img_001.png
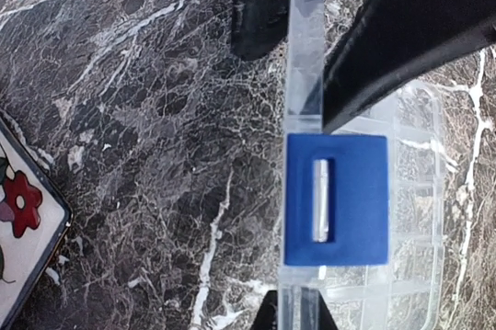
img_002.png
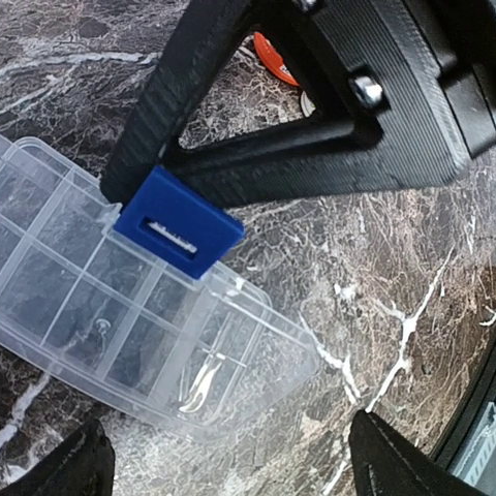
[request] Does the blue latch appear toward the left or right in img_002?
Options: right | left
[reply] left
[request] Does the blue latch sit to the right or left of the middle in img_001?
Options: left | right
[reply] right
